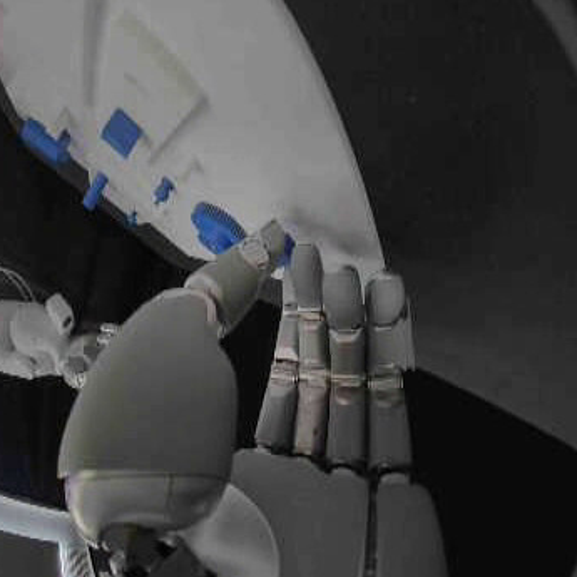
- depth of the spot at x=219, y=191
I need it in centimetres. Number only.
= 16.4
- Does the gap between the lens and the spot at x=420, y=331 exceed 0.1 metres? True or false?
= True.
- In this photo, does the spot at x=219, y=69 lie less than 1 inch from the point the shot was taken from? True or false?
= False.
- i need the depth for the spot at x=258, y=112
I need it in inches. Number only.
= 3.7
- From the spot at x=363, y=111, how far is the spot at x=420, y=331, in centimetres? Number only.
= 16.8
